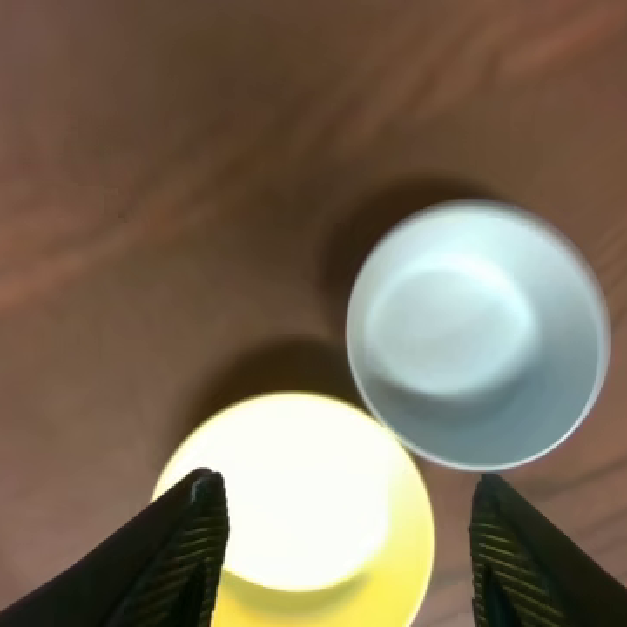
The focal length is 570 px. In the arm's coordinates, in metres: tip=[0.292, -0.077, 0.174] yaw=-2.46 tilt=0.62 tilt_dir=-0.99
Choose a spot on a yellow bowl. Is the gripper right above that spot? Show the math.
Yellow bowl: at (368, 593)
Spot straight below the gripper: (314, 453)
Offset right in the picture ≈ 0.026 m
Offset up in the picture ≈ -0.063 m
Picture right, in the arm's axes = (cos(yaw), sin(yaw)) = (cos(-2.46), sin(-2.46)) = (-0.777, -0.630)
Picture up, in the arm's axes = (-sin(yaw), cos(yaw)) = (0.630, -0.777)
Move = offset right × picture right + offset up × picture up = 0.026 × (-0.777, -0.630) + (-0.063) × (0.630, -0.777) = (-0.060, 0.033) m
New position = tip + move = (0.292, -0.077) + (-0.060, 0.033) = (0.232, -0.044) m
Length of the move = √((-0.060)² + 0.033²) = 0.068 m
Lined up (within 0.02 m)? 0.068 ≥ 0.02, so no
